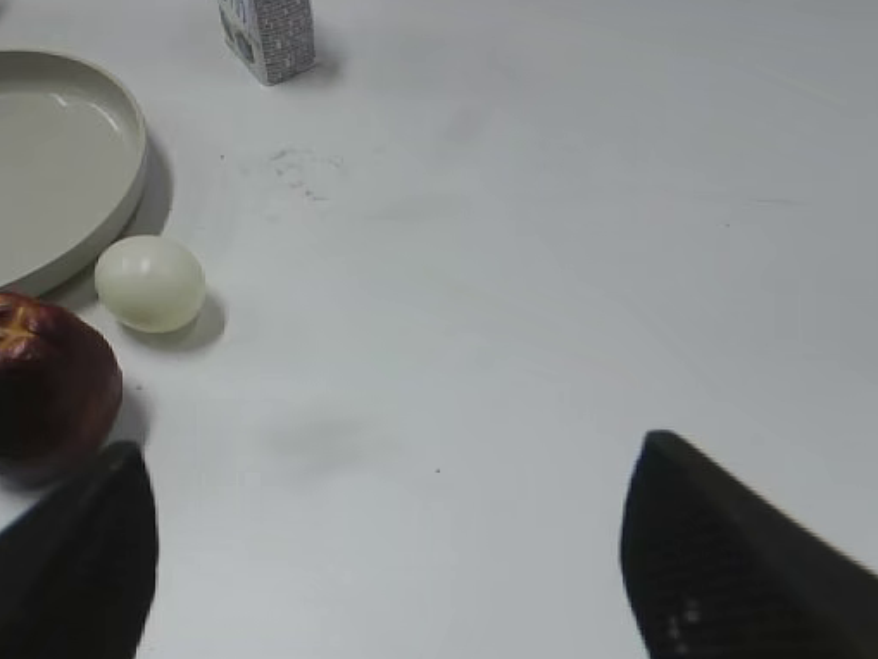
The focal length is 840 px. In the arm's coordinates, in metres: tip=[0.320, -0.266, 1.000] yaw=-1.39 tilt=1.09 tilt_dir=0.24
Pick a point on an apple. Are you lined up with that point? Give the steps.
Apple: pixel (28, 383)
Spot straight below the gripper: below the image
Offset right in the image ≈ -0.144 m
Offset up in the image ≈ 0.123 m
Image right, in the arm's axes = (cos(yaw), sin(yaw)) = (cos(-1.39), sin(-1.39)) = (0.180, -0.984)
Image up, in the arm's axes = (-sin(yaw), cos(yaw)) = (0.984, 0.180)
Move = offset right · image right + offset up · image up = -0.144 · (0.180, -0.984) + 0.123 · (0.984, 0.180) = (0.095, 0.164) m
Goal = tip + move = (0.320, -0.266) + (0.095, 0.164) = (0.415, -0.102) m
Distance to move = √(0.095² + 0.164²) = 0.190 m
Lined up (within 0.02 m)? 0.190 ≥ 0.02, so no
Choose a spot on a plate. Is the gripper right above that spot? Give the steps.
Plate: pixel (107, 206)
Spot straight below the gripper: below the image
Offset right in the image ≈ -0.165 m
Offset up in the image ≈ 0.276 m
Image right, in the arm's axes = (cos(yaw), sin(yaw)) = (cos(-1.39), sin(-1.39)) = (0.180, -0.984)
Image up, in the arm's axes = (-sin(yaw), cos(yaw)) = (0.984, 0.180)
Move = offset right · image right + offset up · image up = -0.165 · (0.180, -0.984) + 0.276 · (0.984, 0.180) = (0.242, 0.212) m
Goal = tip + move = (0.320, -0.266) + (0.242, 0.212) = (0.562, -0.054) m
Distance to move = √(0.242² + 0.212²) = 0.322 m
Lined up (within 0.02 m)? 0.322 ≥ 0.02, so no
